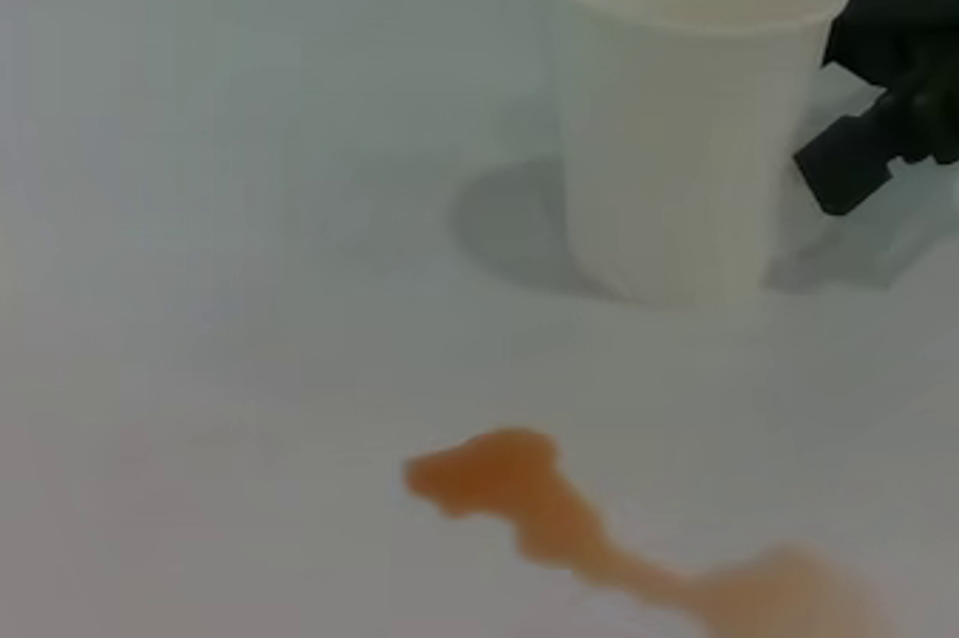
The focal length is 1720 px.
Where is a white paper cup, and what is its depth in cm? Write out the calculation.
Location: (688, 69)
Edge pixels: (560, 113), (804, 113)
Size in pixels = 804 - 560 = 244 px
True size: about 5.8 cm
Depth = focal length * true size / size in pixels = 1720 * 5.8 / 244 = 40.9 cm
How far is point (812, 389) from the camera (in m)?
0.399
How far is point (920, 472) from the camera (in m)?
0.376
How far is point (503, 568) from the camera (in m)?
0.341
